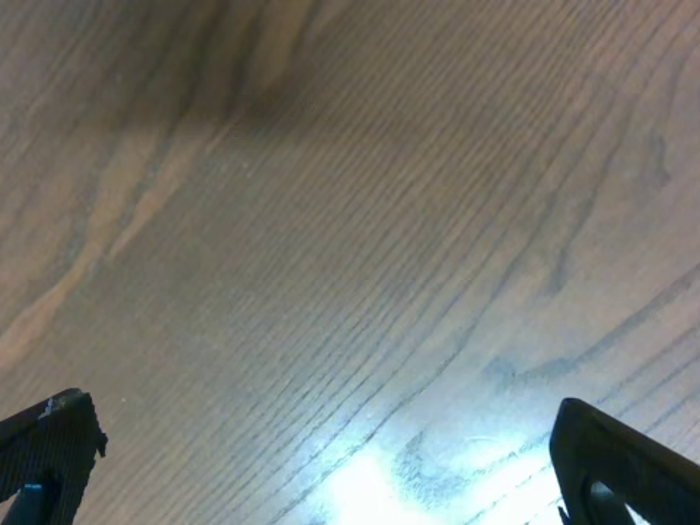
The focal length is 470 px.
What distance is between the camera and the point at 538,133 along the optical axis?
245mm

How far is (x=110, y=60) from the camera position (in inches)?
9.20

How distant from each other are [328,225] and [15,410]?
0.20m

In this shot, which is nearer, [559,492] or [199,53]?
[199,53]

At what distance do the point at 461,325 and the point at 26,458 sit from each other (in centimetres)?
20.9

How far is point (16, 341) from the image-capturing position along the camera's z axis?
0.24 metres

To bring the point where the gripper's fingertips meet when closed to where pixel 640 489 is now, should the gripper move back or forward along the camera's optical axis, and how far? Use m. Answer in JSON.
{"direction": "back", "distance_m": 0.022}

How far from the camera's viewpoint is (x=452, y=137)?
9.58 inches

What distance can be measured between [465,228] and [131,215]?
0.17 metres

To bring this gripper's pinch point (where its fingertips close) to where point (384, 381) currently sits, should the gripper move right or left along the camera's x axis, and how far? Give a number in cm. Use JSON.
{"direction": "right", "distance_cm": 2.4}

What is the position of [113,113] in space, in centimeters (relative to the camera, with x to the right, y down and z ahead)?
(-12.3, -7.7, 23.5)

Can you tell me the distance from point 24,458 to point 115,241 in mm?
188

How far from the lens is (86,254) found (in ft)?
0.79

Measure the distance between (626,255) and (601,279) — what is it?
17 mm

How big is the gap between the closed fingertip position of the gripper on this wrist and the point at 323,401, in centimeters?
16.0

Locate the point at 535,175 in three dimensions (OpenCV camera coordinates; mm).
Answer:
(94, -44, 246)

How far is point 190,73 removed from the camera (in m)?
0.24

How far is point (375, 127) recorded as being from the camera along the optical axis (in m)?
0.24

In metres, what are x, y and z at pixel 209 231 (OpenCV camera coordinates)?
(-0.073, -0.016, 0.241)

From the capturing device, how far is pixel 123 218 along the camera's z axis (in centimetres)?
23.9

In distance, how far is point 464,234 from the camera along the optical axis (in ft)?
0.81

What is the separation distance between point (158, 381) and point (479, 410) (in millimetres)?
170

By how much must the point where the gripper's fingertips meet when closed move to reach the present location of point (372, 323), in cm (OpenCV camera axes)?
(1.8, -0.3, 15.3)
